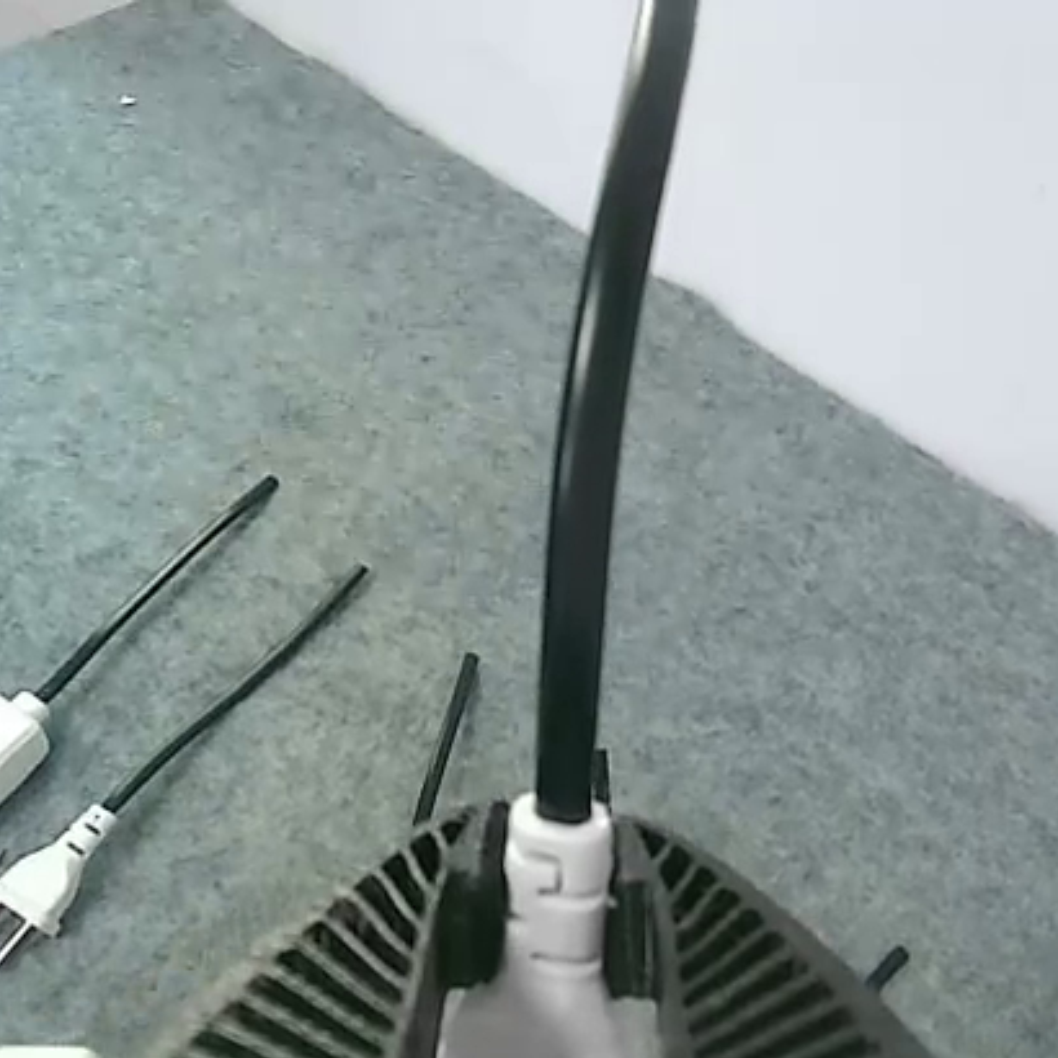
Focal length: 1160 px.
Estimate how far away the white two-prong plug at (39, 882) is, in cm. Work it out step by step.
Actual size ≈ 2.2 cm
Edges: (10, 867), (72, 899)
Size in pixels = √((72 − 10)² + (899 − 867)²) = 70 px
Depth = focal length × actual size / size in pixels = 1160 × 2.2 / 70 = 36.5 cm
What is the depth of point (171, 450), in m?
0.466
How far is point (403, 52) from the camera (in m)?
0.610
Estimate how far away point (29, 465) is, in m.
0.455
